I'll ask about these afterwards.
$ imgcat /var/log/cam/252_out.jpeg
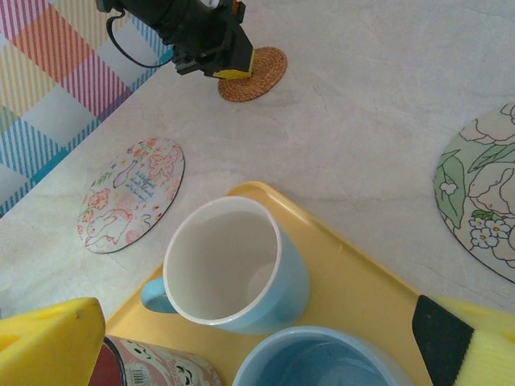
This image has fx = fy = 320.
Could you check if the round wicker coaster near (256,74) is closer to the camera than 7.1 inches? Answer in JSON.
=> {"result": false}
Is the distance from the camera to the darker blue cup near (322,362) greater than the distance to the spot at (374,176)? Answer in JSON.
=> {"result": false}
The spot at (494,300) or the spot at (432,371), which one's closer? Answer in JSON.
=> {"result": "spot at (432,371)"}
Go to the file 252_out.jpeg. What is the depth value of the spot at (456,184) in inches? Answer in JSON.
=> {"result_in": 10.3}
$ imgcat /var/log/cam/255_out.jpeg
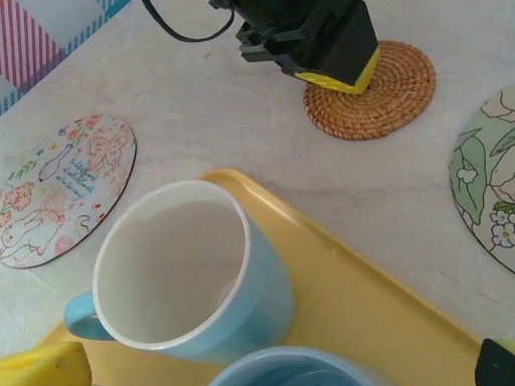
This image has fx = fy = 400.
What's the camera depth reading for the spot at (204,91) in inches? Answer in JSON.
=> {"result_in": 16.2}
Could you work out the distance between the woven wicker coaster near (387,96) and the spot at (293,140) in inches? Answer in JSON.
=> {"result_in": 3.3}
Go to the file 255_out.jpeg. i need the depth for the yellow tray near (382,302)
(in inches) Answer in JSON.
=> {"result_in": 9.2}
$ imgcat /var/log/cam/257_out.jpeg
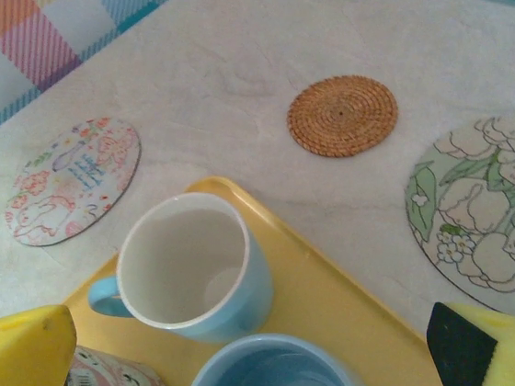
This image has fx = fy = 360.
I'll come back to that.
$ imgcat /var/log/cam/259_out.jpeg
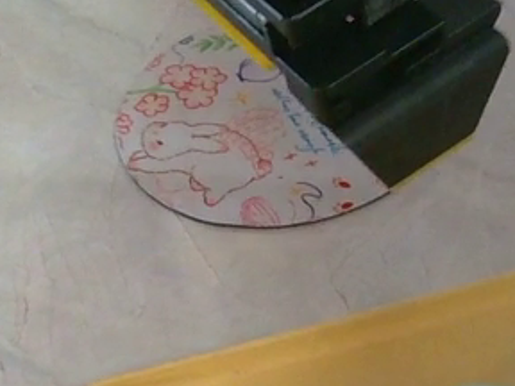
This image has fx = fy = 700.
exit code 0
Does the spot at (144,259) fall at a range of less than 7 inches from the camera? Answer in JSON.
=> {"result": false}
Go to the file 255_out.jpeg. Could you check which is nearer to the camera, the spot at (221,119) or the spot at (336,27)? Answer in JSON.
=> {"result": "spot at (336,27)"}
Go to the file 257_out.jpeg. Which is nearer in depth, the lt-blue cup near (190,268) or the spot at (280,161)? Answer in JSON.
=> {"result": "lt-blue cup near (190,268)"}
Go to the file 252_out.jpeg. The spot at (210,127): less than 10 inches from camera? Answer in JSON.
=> {"result": false}
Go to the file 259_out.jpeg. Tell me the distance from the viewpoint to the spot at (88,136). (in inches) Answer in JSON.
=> {"result_in": 15.8}
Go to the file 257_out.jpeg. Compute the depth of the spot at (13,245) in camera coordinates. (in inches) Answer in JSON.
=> {"result_in": 15.5}
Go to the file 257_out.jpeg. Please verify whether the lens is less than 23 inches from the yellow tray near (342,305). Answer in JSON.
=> {"result": true}
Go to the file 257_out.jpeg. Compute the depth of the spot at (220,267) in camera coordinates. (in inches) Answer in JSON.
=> {"result_in": 11.6}
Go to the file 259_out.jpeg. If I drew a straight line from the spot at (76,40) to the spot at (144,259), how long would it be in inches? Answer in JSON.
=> {"result_in": 7.5}
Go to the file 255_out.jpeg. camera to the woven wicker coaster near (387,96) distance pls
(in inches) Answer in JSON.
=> {"result_in": 12.4}
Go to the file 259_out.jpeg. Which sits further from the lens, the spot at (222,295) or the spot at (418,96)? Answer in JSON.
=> {"result": "spot at (222,295)"}
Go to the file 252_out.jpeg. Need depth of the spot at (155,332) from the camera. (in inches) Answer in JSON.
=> {"result_in": 12.0}
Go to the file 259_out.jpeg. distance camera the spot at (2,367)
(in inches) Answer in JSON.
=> {"result_in": 11.9}
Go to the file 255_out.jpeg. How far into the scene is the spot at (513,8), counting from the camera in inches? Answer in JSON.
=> {"result_in": 12.6}
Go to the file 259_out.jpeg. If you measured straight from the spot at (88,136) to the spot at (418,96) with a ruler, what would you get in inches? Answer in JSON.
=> {"result_in": 9.2}
